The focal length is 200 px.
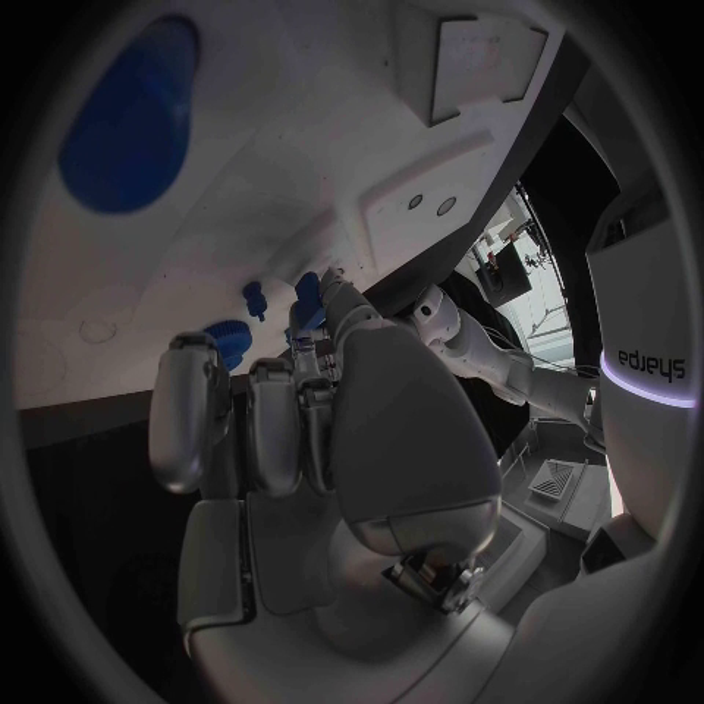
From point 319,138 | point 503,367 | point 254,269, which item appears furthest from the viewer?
point 503,367

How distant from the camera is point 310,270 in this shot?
138 mm

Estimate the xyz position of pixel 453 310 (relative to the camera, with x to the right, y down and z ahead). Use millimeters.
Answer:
(218, -69, 363)

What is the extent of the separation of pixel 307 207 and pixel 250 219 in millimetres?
32

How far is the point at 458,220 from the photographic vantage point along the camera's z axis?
20.5cm

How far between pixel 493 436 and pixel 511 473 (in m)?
1.867

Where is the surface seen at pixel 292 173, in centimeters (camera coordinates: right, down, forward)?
(-2.4, -6.4, 7.2)

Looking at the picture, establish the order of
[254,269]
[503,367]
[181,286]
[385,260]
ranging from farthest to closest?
[503,367]
[385,260]
[254,269]
[181,286]

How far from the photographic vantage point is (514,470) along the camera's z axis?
206.5 centimetres

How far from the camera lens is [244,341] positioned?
0.161 m

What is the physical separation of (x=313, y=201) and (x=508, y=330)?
1.750 metres

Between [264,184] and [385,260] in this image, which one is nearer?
[264,184]

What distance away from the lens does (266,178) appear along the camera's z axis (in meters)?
0.066

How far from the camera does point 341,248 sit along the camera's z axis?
0.138 metres

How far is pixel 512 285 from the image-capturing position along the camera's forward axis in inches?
46.28

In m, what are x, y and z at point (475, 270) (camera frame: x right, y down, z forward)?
(1.154, -0.584, 1.481)

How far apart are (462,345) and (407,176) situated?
369 mm

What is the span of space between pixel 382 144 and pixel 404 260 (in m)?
0.174

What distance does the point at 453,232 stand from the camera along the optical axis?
25.2cm

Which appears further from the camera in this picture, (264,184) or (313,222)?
(313,222)

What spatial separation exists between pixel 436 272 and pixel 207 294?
18.57 inches

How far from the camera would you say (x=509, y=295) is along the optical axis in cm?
123.6

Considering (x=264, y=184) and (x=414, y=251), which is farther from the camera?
(x=414, y=251)
